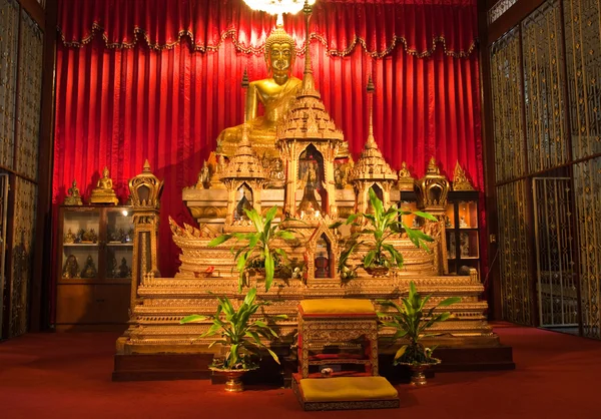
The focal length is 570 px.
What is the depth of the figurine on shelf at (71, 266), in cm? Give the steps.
Opposite edges: (70, 254), (70, 278)
True size ≈ 30.2 cm
Apparent size = 278 - 254 = 24 px
Depth = focal length × true size / apparent size = 570 × 30.2 / 24 = 717.2 cm
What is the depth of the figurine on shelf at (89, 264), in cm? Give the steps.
Opposite edges: (90, 254), (82, 277)
True size ≈ 30.8 cm
Apparent size = √((90 - 82)² + (277 - 254)²) = 24 px
Depth = focal length × true size / apparent size = 570 × 30.8 / 24 = 731.5 cm
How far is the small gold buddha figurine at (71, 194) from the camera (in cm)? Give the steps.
Opposite edges: (73, 180), (73, 205)
True size ≈ 32.5 cm
Apparent size = 205 - 180 = 25 px
Depth = focal length × true size / apparent size = 570 × 32.5 / 25 = 741.0 cm
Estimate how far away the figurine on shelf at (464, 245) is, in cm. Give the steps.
Opposite edges: (464, 232), (464, 258)
True size ≈ 35.4 cm
Apparent size = 258 - 232 = 26 px
Depth = focal length × true size / apparent size = 570 × 35.4 / 26 = 776.1 cm
